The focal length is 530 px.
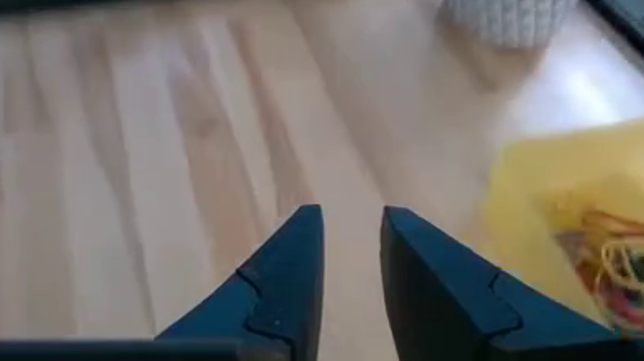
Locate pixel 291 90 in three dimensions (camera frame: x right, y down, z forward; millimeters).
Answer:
(-27, -81, 476)

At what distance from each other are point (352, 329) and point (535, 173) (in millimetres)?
192

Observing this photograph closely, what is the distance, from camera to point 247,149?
1.412ft

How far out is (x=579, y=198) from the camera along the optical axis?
0.445m

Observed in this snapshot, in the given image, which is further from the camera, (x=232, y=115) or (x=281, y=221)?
(x=232, y=115)

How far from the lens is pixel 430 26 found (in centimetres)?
55.9

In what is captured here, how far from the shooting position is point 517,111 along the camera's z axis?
0.498 m

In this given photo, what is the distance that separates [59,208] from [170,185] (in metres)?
0.078

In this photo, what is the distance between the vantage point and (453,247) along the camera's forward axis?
87 millimetres

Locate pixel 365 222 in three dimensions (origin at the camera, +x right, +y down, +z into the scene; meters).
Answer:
(0.032, 0.031, 0.405)

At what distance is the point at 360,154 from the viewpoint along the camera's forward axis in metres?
0.444

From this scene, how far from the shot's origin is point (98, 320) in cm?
33.6

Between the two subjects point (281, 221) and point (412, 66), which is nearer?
point (281, 221)

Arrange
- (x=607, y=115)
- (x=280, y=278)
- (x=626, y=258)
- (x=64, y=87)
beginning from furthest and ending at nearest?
(x=607, y=115) → (x=64, y=87) → (x=626, y=258) → (x=280, y=278)

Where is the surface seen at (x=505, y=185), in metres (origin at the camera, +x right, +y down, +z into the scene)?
(0.131, 0.003, 0.383)

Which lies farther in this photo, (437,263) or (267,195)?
(267,195)

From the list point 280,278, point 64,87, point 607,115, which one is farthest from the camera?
point 607,115

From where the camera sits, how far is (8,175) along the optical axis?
38.6 cm

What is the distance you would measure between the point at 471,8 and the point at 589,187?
0.698ft

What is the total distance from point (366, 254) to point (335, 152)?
0.309 ft

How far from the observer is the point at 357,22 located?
547 mm

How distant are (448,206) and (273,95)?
0.178 metres

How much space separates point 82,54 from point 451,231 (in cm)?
35.3
